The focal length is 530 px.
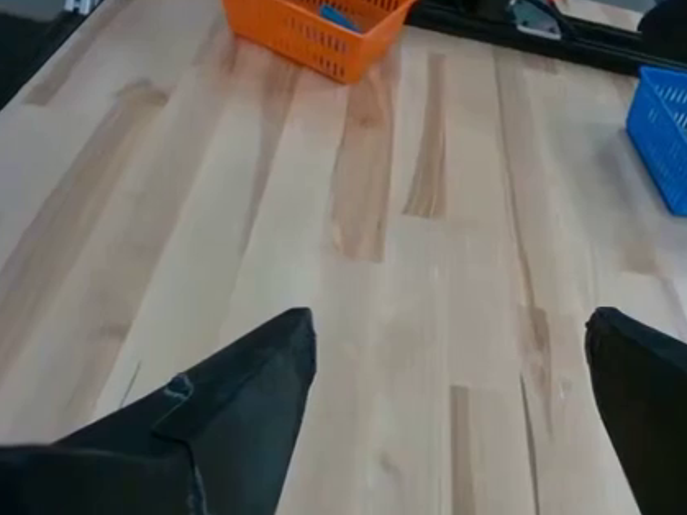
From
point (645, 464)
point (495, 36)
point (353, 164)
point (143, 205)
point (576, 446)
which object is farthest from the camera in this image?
point (495, 36)

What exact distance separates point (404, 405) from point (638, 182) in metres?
0.309

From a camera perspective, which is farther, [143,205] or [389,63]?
[389,63]

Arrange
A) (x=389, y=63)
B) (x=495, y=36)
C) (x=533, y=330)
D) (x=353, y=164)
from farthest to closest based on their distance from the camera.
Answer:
1. (x=495, y=36)
2. (x=389, y=63)
3. (x=353, y=164)
4. (x=533, y=330)

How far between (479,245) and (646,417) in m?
0.297

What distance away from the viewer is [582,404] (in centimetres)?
30.2

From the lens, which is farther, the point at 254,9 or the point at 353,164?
the point at 254,9

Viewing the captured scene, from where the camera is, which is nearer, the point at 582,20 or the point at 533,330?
the point at 533,330

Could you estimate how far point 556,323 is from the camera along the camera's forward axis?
13.23 inches

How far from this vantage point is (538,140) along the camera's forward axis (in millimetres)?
462

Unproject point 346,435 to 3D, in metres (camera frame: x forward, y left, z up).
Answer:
(0.277, -0.002, -0.091)

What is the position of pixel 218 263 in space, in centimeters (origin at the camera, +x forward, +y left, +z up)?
(33.5, 7.4, -0.3)

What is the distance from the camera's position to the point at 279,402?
0.087 meters

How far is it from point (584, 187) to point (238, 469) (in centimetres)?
42.6

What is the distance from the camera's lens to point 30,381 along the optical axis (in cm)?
27.8

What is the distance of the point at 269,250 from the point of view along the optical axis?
0.346 metres

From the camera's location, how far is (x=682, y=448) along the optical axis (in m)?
0.071

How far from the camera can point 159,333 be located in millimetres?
302

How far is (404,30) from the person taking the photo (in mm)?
550

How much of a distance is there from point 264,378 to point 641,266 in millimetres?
380

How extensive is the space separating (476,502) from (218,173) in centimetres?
26.5

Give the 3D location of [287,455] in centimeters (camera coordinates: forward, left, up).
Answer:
(9.4, 0.9, -3.4)

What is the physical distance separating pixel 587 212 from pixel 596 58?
251mm
